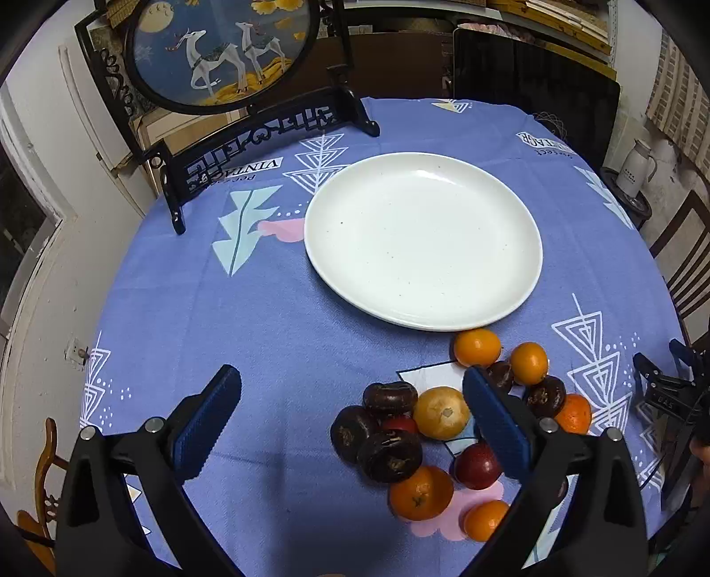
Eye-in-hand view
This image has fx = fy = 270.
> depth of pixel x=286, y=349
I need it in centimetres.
roughly 24.1 centimetres
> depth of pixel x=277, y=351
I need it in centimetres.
roughly 24.2 centimetres
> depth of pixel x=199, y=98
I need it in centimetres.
roughly 28.8 centimetres
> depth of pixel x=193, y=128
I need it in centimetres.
roughly 93.3 centimetres
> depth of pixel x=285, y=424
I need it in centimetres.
roughly 20.5 centimetres
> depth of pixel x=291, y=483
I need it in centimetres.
roughly 17.7 centimetres
